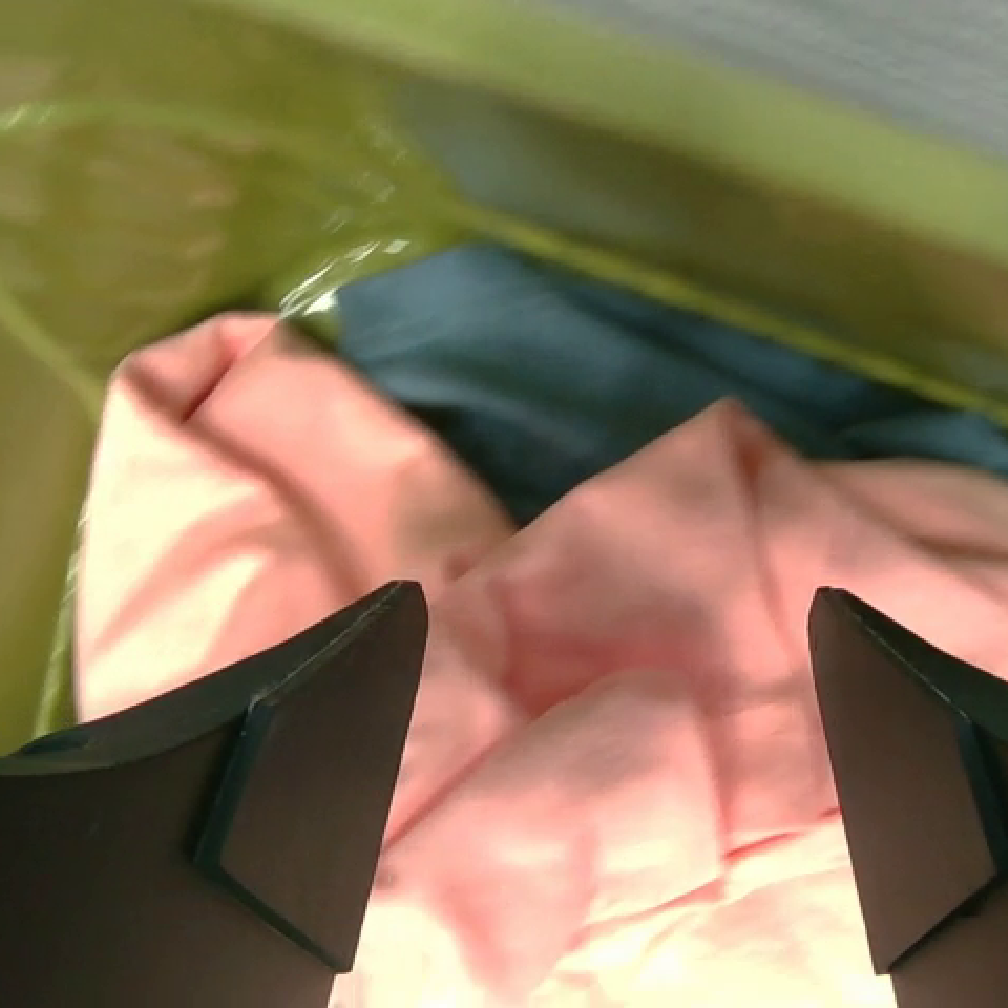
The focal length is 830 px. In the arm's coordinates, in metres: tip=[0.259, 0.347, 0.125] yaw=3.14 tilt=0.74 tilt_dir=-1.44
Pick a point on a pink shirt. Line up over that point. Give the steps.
Pink shirt: at (645, 694)
Where the gripper would land: (626, 574)
Gap right in the picture ~ 0.006 m
Gap up in the picture ~ -0.021 m
Picture right, in the arm's axes = (cos(yaw), sin(yaw)) = (cos(3.14), sin(3.14)) = (-1.000, 0.002)
Picture up, in the arm's axes = (-sin(yaw), cos(yaw)) = (-0.002, -1.000)
Move = gap right * picture right + gap up * picture up = 0.006 * (-1.000, 0.002) + (-0.021) * (-0.002, -1.000) = (-0.006, 0.021) m
Goal = tip + move = (0.259, 0.347) + (-0.006, 0.021) = (0.253, 0.368) m
Distance to move = sqrt((-0.006)**2 + 0.021**2) = 0.022 m
Lined up before moving (within 0.02 m)? 0.022 >= 0.02, so no
